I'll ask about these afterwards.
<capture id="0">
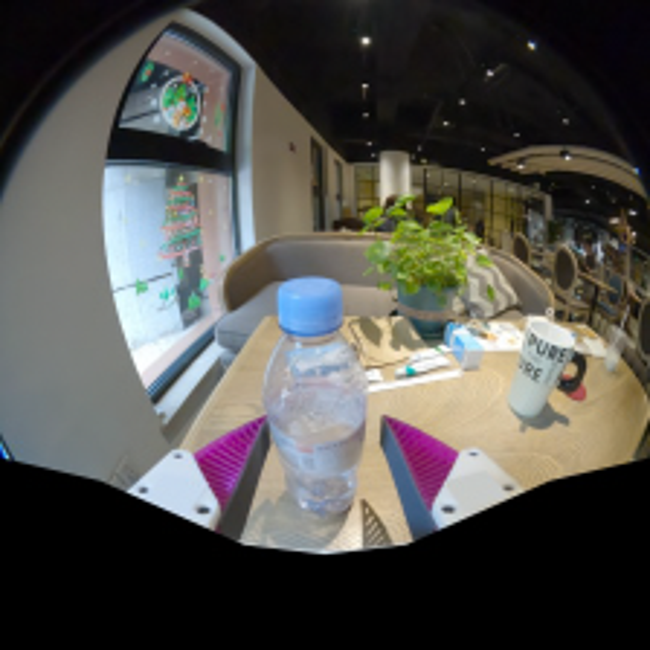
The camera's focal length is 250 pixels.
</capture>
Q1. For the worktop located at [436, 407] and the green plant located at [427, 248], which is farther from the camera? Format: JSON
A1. {"result": "green plant"}

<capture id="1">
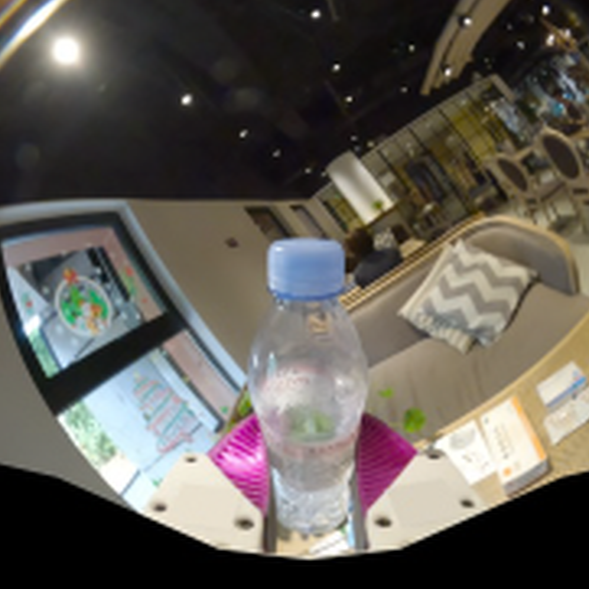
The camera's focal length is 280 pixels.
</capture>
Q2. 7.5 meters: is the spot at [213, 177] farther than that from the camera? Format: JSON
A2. {"result": false}

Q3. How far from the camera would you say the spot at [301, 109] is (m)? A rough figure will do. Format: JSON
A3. {"result_m": 3.2}

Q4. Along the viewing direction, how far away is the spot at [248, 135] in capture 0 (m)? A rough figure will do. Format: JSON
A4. {"result_m": 1.3}

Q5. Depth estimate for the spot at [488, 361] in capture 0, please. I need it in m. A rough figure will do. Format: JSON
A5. {"result_m": 0.4}

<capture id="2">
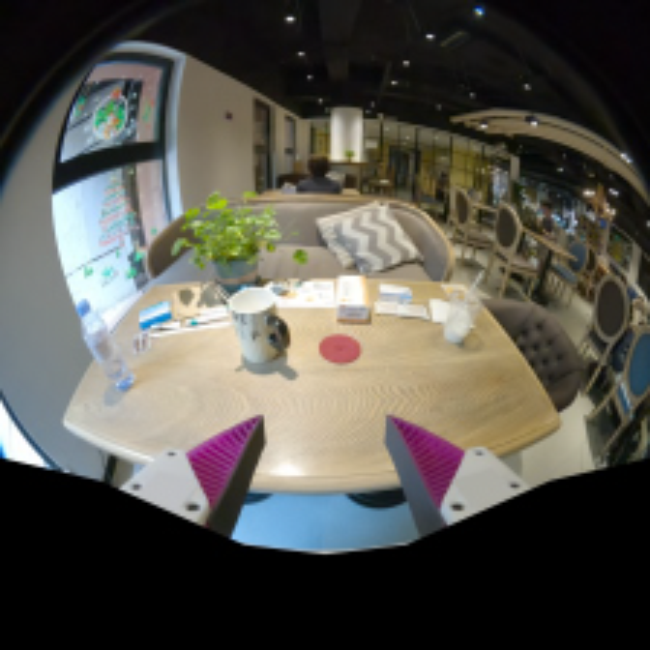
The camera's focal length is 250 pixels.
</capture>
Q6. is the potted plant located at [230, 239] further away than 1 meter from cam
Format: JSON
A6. {"result": false}

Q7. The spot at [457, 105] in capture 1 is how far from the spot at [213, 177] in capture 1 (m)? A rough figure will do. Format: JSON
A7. {"result_m": 5.4}

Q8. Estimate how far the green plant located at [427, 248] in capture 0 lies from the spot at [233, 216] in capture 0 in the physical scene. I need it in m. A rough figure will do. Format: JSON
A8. {"result_m": 1.6}

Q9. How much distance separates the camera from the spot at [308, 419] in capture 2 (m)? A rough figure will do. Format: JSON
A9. {"result_m": 0.4}

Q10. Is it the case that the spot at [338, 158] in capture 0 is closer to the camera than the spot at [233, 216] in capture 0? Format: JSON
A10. {"result": false}

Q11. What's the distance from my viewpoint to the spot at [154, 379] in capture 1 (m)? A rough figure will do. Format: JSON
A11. {"result_m": 1.4}

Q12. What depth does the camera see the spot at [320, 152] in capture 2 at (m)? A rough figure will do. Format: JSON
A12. {"result_m": 5.3}

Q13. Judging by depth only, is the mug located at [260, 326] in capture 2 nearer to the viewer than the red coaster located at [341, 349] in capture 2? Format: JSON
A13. {"result": true}

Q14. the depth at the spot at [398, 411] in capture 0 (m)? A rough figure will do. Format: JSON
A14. {"result_m": 0.3}

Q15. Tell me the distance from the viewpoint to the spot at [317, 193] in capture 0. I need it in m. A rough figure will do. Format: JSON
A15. {"result_m": 4.0}

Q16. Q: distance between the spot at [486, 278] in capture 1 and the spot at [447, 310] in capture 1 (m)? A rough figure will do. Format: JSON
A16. {"result_m": 0.2}

